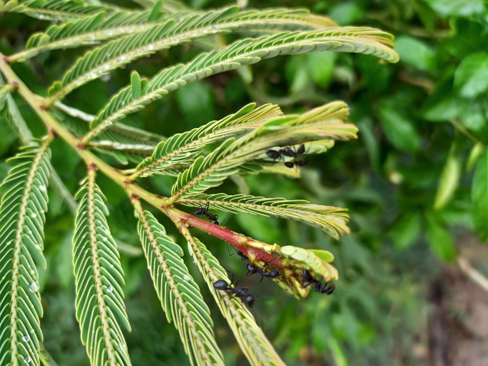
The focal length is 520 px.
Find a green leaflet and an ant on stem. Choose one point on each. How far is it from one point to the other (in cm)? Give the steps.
Green leaflet: pixel (243, 58), depth ~ 10.5 cm
Ant on stem: pixel (235, 291), depth ~ 9.9 cm
Difference across the image ~ 4.6 cm
Depth difference = 10.5 - 9.9 = 0.6 cm
Straight-line distance = sqrt(difference across the image**2 + depth difference**2) = sqrt(4.6**2 + 0.6**2) = 4.6 cm
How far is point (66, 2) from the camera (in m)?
0.131
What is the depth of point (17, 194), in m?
0.109
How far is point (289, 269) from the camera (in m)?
0.094
